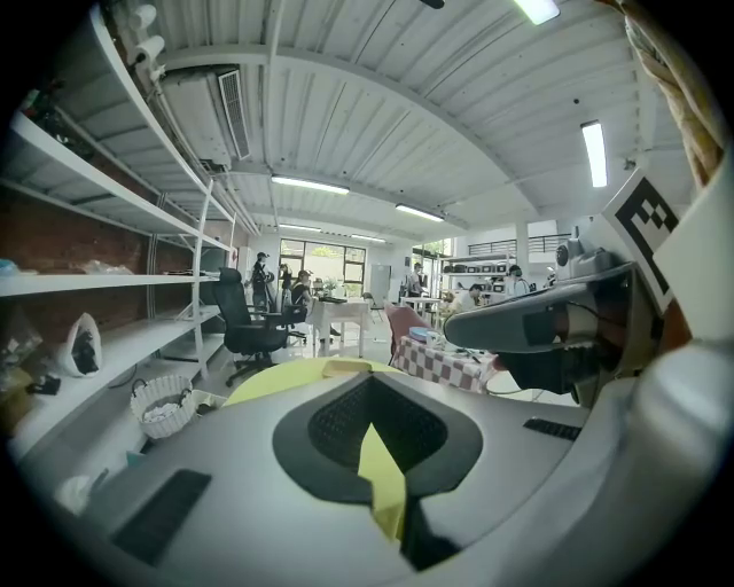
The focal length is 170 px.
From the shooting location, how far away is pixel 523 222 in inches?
120.17

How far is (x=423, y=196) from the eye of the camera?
333.2cm

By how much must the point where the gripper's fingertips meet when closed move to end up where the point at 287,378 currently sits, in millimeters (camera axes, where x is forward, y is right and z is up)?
(418, -290, -251)

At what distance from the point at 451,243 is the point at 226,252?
19.196 ft

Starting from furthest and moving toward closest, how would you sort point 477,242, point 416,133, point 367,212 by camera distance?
point 477,242 > point 367,212 > point 416,133

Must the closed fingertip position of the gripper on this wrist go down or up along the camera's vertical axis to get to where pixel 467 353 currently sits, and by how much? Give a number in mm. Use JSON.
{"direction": "down", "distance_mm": 346}

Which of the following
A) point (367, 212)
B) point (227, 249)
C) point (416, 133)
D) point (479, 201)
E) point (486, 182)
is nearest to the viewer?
point (416, 133)

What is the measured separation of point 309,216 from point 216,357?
13.192 ft

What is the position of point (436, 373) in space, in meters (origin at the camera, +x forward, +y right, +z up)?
(0.977, 0.416, -0.513)

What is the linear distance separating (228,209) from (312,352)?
11.514 feet

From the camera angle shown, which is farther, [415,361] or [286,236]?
[286,236]

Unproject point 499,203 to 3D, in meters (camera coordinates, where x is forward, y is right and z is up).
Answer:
(2.988, 2.806, 1.883)

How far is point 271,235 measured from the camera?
4.959 metres

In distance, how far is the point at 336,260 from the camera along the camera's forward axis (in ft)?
16.934

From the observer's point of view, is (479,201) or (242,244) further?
(242,244)

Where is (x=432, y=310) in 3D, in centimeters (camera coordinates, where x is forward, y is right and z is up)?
(472.0, 180.4, -55.1)

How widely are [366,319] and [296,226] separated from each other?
3.885 meters

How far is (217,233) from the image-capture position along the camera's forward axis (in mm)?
2198

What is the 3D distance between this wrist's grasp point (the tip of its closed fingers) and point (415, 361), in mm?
1167

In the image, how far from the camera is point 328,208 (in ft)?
13.953

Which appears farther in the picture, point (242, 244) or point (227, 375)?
point (242, 244)

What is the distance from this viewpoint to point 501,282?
3362mm

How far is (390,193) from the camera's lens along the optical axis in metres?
3.286

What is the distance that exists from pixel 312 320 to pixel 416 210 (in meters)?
2.860

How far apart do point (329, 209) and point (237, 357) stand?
156.58 inches

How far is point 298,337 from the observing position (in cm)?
297.1

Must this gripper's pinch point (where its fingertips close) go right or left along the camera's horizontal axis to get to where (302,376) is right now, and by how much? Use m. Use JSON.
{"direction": "left", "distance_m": 0.245}
